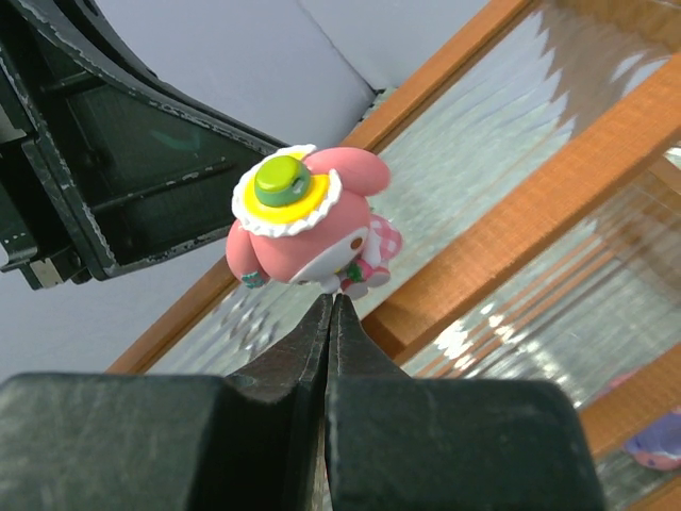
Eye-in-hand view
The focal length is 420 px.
shallower of the spot at pixel <386, 371> and the spot at pixel <569, 282> = The spot at pixel <386, 371>.
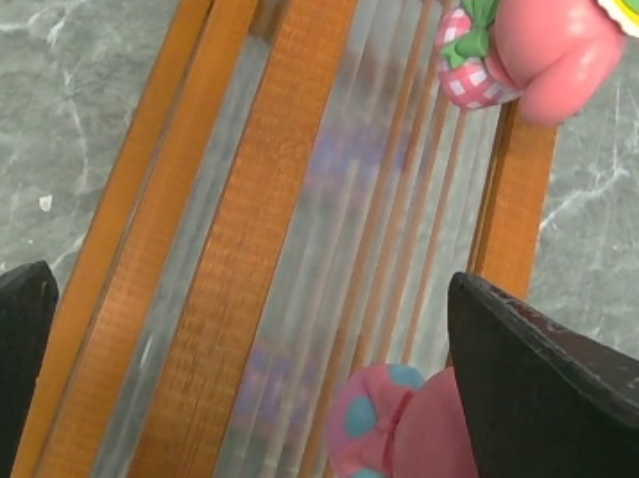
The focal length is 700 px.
shallower of the spot at pixel <444, 92> and the spot at pixel <161, 79> = The spot at pixel <444, 92>.
